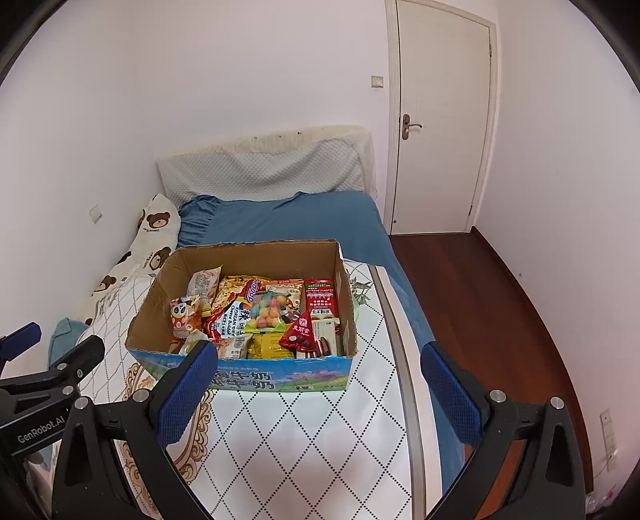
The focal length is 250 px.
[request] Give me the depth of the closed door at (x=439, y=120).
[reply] About 1432 millimetres
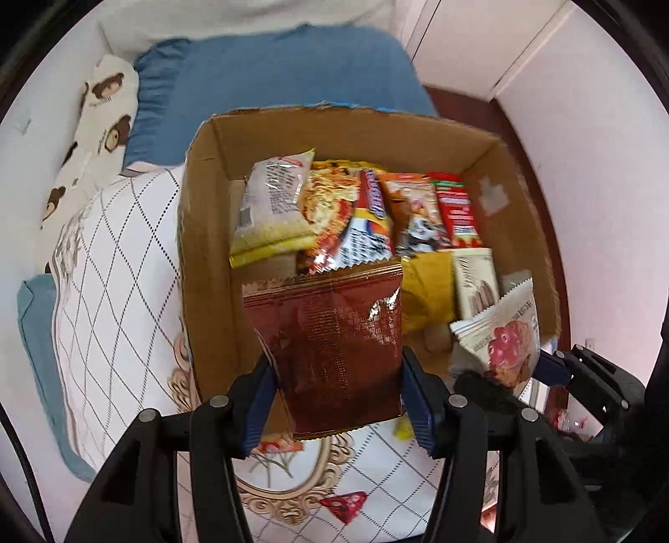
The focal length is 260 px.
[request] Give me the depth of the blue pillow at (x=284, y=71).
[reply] About 729 millimetres
